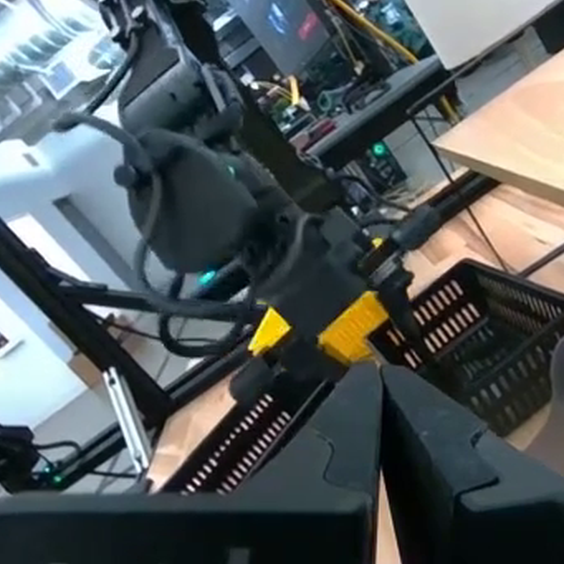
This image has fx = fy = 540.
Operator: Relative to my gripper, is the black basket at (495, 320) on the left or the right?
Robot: Right
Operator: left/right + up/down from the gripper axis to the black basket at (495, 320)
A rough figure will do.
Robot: Right: 13cm, then down: 13cm
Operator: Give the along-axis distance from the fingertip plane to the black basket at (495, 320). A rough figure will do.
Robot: Around 32cm
